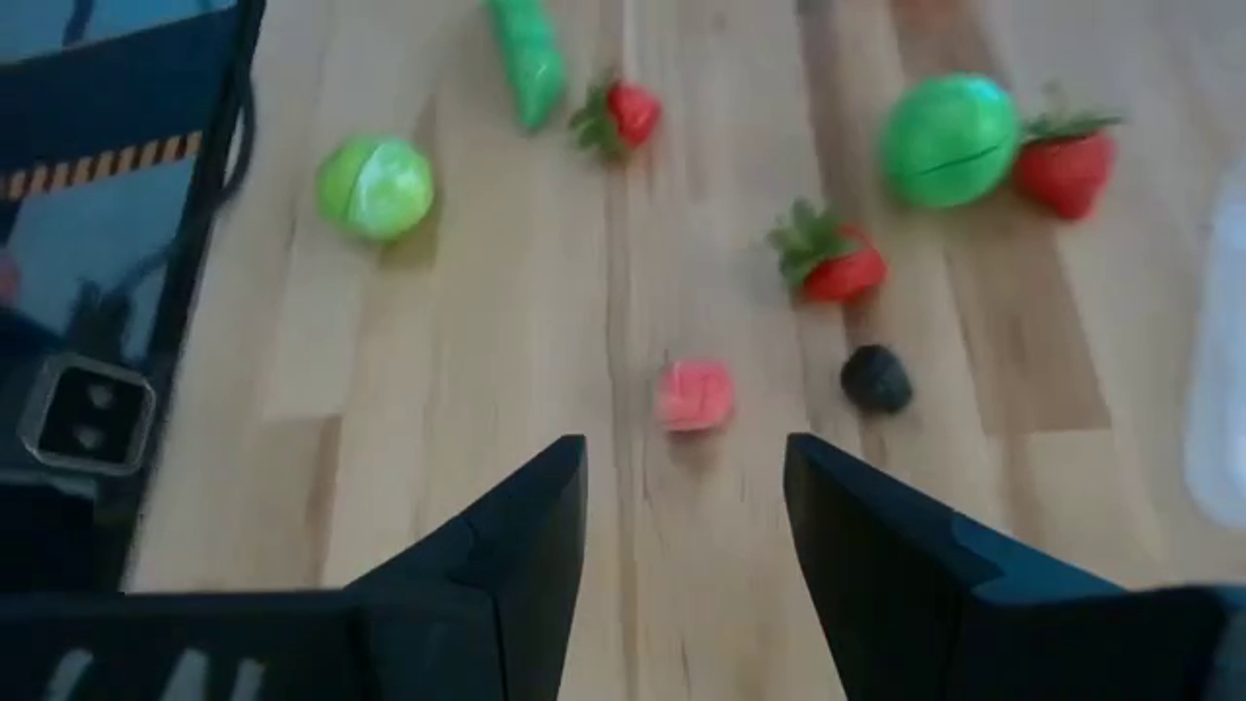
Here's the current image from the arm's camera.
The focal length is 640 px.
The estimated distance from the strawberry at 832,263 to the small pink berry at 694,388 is 7.1 centimetres.
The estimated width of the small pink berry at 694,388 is 2.9 centimetres.
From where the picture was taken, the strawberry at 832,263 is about 24.3 centimetres away.
